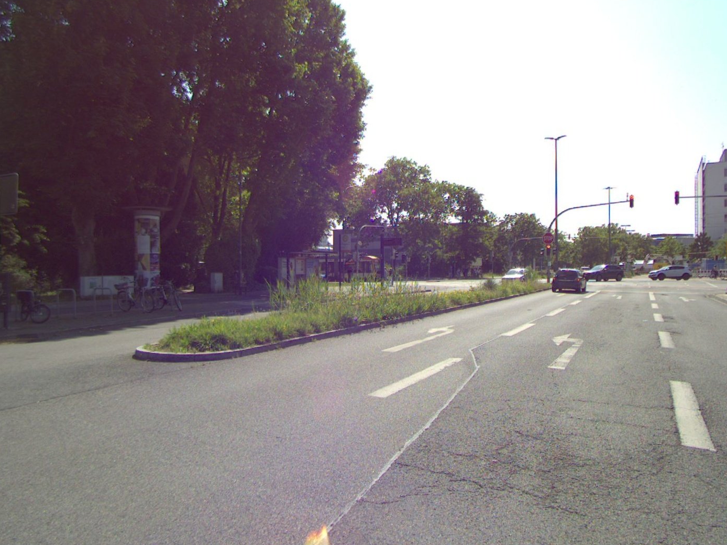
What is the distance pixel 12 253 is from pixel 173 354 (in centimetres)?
2107

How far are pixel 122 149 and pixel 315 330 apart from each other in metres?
18.0

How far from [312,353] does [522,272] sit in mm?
27977

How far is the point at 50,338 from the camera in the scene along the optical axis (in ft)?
35.9

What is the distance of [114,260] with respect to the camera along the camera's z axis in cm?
2740

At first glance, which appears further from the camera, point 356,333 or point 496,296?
point 496,296

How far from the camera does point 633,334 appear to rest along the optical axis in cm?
1123

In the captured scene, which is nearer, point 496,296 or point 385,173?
point 496,296

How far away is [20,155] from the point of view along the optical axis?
26.8m

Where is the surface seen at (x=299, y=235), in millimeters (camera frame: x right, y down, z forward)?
(-5063, -2801, 40690)

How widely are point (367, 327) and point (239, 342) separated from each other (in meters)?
3.80

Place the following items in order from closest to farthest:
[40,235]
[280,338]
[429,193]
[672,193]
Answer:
1. [280,338]
2. [40,235]
3. [672,193]
4. [429,193]

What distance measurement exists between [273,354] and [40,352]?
4083 millimetres

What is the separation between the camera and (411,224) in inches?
3128

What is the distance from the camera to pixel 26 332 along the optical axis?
38.6ft

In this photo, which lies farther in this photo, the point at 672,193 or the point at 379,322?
the point at 672,193

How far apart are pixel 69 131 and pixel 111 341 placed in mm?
15192

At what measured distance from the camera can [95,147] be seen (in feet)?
70.8

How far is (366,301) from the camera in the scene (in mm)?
13235

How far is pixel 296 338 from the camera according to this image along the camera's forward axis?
31.6ft

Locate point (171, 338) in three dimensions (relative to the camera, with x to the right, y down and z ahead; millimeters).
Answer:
(-3223, 1064, 8643)

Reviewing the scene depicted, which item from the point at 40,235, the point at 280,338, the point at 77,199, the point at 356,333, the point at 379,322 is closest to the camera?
the point at 280,338

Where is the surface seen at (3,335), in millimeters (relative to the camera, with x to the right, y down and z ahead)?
(-7943, 1341, 11386)
